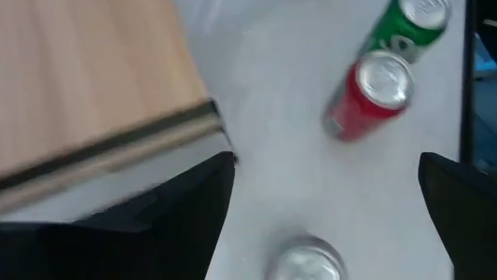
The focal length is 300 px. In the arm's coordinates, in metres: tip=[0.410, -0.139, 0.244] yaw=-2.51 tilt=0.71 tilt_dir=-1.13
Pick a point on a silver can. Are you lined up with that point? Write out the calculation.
Silver can: pixel (308, 260)
Going straight down, the gripper lands at: (264, 207)
Offset right in the image: about 0.023 m
Offset up in the image: about -0.044 m
Image right, in the arm's axes = (cos(yaw), sin(yaw)) = (cos(-2.51), sin(-2.51)) = (-0.807, -0.590)
Image up, in the arm's axes = (-sin(yaw), cos(yaw)) = (0.590, -0.807)
Move = offset right * image right + offset up * image up = 0.023 * (-0.807, -0.590) + (-0.044) * (0.590, -0.807) = (-0.045, 0.022) m
New position = tip + move = (0.410, -0.139) + (-0.045, 0.022) = (0.365, -0.117) m
Length of the move = sqrt((-0.045)^2 + 0.022^2) = 0.050 m
Lined up (within 0.02 m)? 0.050 >= 0.02, so no
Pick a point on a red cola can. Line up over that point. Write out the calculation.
Red cola can: pixel (372, 97)
Going straight down, the gripper lands at: (264, 207)
Offset right in the image: about 0.081 m
Offset up in the image: about 0.084 m
Image right, in the arm's axes = (cos(yaw), sin(yaw)) = (cos(-2.51), sin(-2.51)) = (-0.807, -0.590)
Image up, in the arm's axes = (-sin(yaw), cos(yaw)) = (0.590, -0.807)
Move = offset right * image right + offset up * image up = 0.081 * (-0.807, -0.590) + 0.084 * (0.590, -0.807) = (-0.016, -0.116) m
New position = tip + move = (0.410, -0.139) + (-0.016, -0.116) = (0.394, -0.255) m
Length of the move = sqrt((-0.016)^2 + (-0.116)^2) = 0.117 m
Lined up before moving (within 0.02 m)? 0.117 >= 0.02, so no
